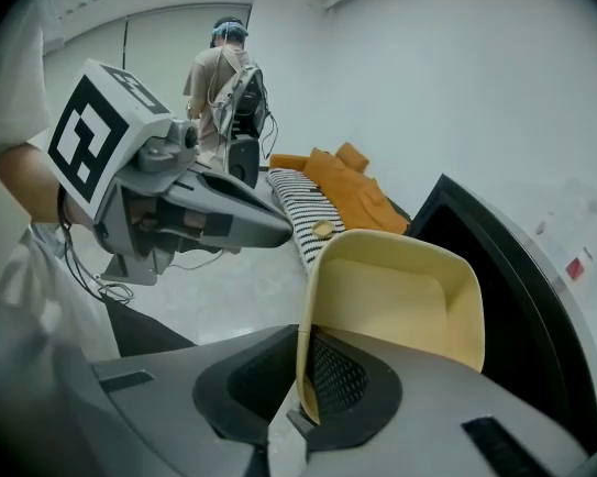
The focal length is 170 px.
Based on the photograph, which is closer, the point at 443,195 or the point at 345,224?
the point at 443,195

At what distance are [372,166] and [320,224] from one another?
0.709 meters

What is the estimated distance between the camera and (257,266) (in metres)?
1.297

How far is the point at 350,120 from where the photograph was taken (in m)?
1.443

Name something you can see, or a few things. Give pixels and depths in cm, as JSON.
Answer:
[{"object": "pale yellow container", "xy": [393, 301], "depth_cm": 13.0}]

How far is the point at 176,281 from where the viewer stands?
1.067 metres

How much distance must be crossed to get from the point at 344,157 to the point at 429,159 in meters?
0.765

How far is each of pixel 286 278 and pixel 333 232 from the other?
1.643 ft

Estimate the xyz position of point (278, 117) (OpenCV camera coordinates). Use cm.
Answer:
(-29.3, -170.5, 205.0)

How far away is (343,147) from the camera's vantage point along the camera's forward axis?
4.759 feet

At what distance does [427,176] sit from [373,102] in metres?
0.852

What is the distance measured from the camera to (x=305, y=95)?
1.933m

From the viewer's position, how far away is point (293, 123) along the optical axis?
7.054ft

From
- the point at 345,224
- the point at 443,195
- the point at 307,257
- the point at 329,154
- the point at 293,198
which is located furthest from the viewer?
the point at 329,154

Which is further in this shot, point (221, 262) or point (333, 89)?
point (333, 89)

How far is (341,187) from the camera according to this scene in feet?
4.442

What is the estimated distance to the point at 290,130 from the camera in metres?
2.234

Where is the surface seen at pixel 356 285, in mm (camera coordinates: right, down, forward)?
(47, 38, 128)
